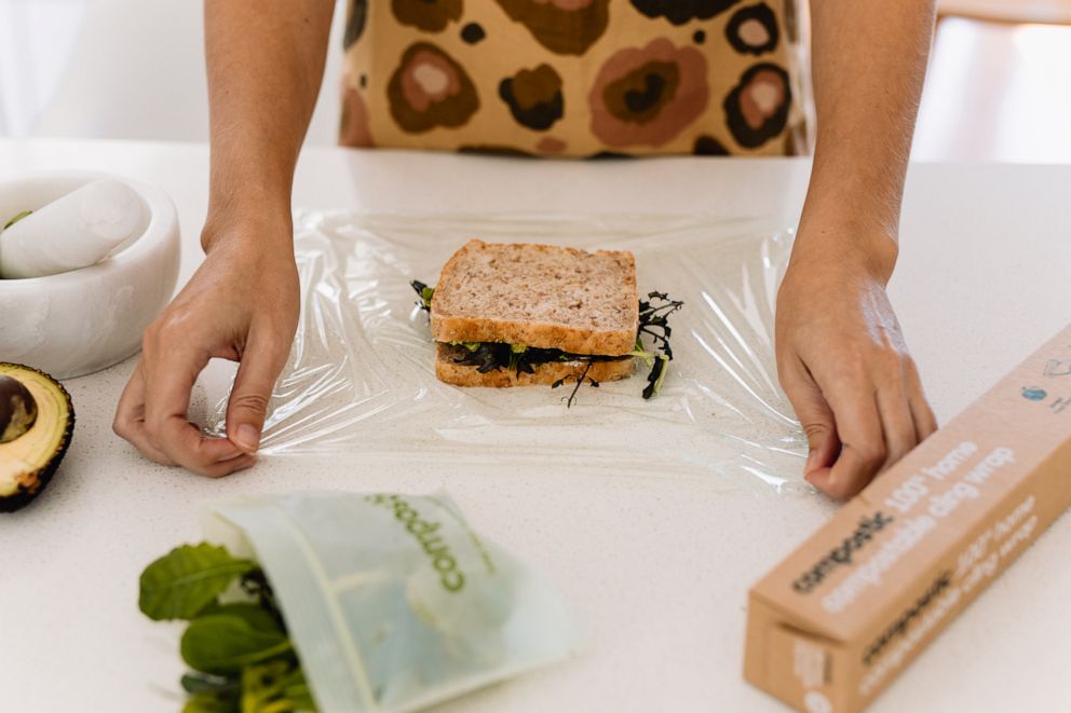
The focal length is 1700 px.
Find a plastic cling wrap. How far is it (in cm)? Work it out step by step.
Pixel: (507, 427)
Endpoints: (209, 393), (775, 371)
Size in the image = √((775 - 209)² + (393 - 371)²) = 566 px
Actual size ≈ 31.6 cm
Depth = focal length × actual size / size in the image = 1700 × 31.6 / 566 = 94.9 cm
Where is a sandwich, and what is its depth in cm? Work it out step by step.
Pixel: (544, 317)
Endpoints: (421, 306), (667, 326)
Size in the image = √((667 - 421)² + (326 - 306)²) = 247 px
Actual size ≈ 13.8 cm
Depth = focal length × actual size / size in the image = 1700 × 13.8 / 247 = 95.0 cm
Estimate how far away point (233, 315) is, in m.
0.891
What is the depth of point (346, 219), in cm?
110.8
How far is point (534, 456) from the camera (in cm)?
88.2
